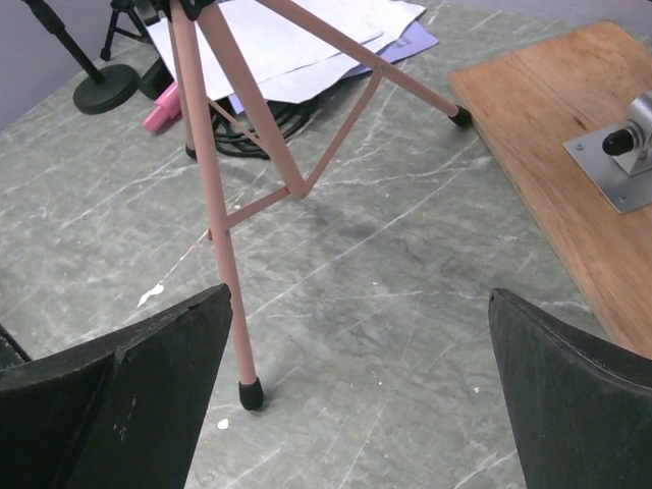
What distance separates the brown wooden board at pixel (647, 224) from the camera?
39 centimeters
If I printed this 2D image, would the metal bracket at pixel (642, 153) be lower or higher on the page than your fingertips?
higher
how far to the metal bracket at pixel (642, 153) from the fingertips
36 centimeters
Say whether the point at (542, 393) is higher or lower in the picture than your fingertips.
lower
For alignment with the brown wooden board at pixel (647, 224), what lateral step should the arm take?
right: 25 centimeters
